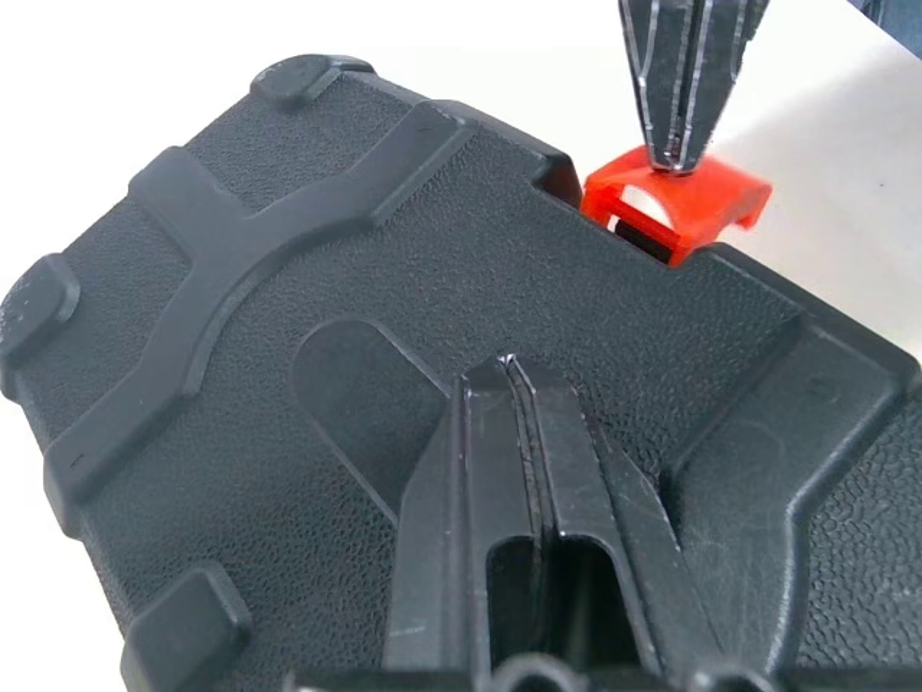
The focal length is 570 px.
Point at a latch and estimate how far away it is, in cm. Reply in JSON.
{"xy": [677, 201], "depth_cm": 11.6}
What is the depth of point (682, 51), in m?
0.101
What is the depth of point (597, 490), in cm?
6.3
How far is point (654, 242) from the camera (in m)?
0.118
